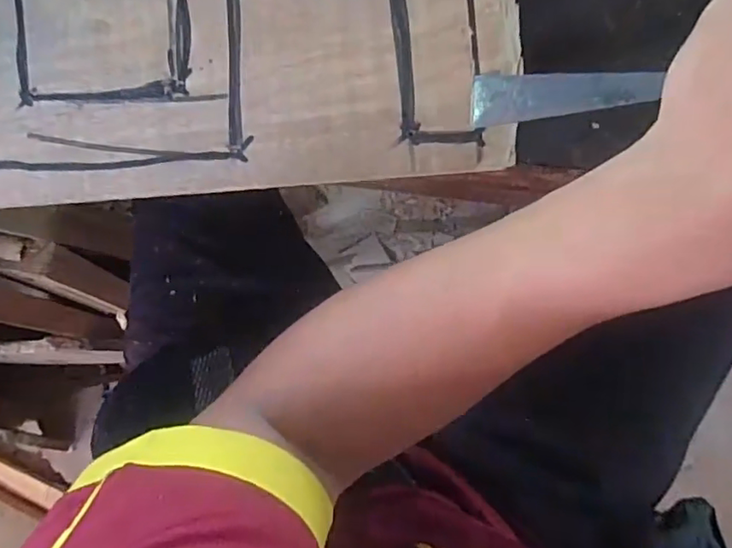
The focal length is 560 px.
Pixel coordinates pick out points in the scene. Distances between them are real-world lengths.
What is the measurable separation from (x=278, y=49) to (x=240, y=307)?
0.278 metres

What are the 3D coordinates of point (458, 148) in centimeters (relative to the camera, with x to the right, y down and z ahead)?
(4.2, -5.9, 26.3)

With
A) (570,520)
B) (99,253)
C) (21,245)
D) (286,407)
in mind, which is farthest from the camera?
(99,253)

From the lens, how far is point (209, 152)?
0.851ft

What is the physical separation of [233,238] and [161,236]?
0.060 metres

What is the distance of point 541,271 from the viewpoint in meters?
0.206

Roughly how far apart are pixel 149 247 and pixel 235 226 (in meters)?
0.072

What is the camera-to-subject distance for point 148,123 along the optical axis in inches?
10.25

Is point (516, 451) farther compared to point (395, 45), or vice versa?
point (516, 451)

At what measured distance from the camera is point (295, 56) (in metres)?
0.256

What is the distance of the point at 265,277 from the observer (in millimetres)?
506

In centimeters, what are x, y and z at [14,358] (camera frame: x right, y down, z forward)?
(-47.8, 11.2, 74.1)

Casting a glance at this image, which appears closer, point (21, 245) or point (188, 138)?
point (188, 138)

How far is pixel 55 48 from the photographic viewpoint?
0.837ft

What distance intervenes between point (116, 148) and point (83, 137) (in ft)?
0.059

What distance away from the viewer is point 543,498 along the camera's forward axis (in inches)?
16.96

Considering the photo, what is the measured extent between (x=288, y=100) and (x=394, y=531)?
233 mm

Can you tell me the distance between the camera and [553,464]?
437 millimetres

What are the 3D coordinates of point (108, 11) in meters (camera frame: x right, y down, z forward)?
(-0.127, -0.129, 0.254)

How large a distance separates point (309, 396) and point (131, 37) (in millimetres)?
189

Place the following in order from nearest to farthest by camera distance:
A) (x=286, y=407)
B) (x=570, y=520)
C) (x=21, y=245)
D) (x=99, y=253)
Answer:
1. (x=286, y=407)
2. (x=570, y=520)
3. (x=21, y=245)
4. (x=99, y=253)

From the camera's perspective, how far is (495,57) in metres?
0.260
